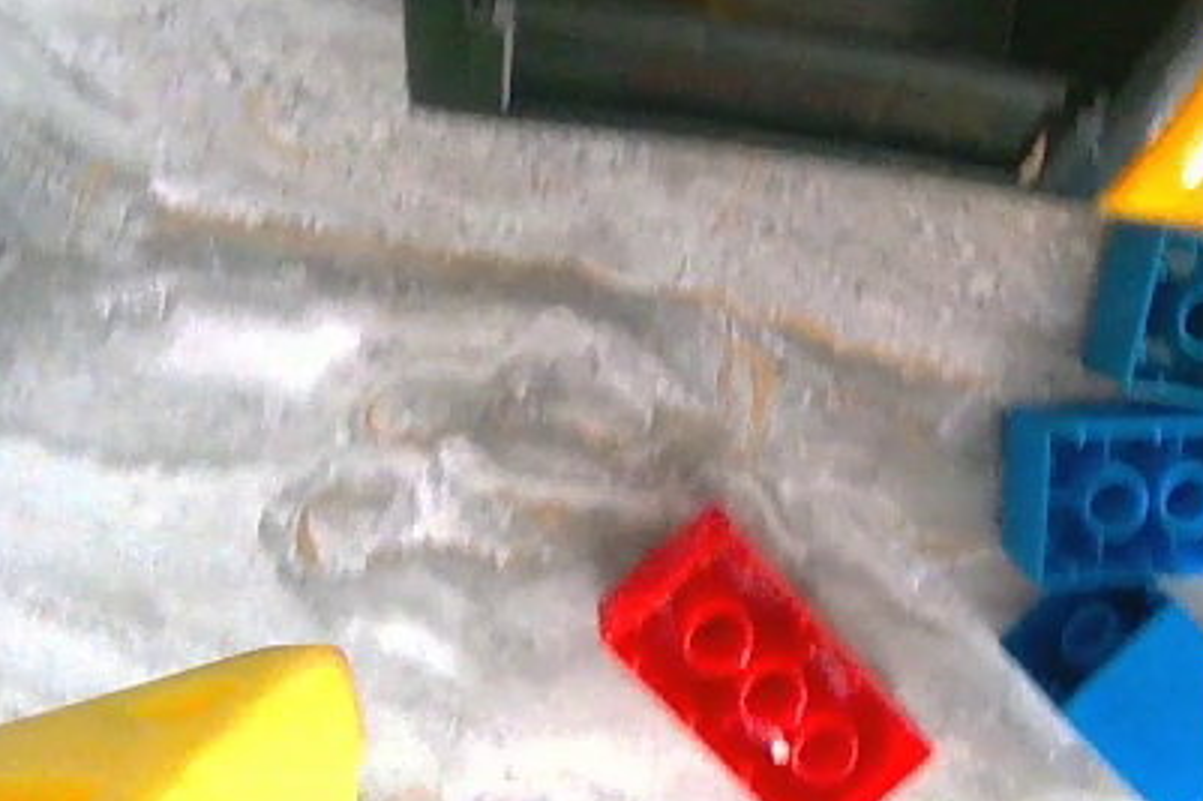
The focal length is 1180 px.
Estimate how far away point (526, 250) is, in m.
0.22
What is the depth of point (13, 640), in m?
0.21
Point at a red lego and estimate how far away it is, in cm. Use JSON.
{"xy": [763, 685], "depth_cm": 22.4}
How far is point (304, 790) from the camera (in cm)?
8.4
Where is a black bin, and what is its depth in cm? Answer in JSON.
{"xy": [700, 67], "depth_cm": 18.5}
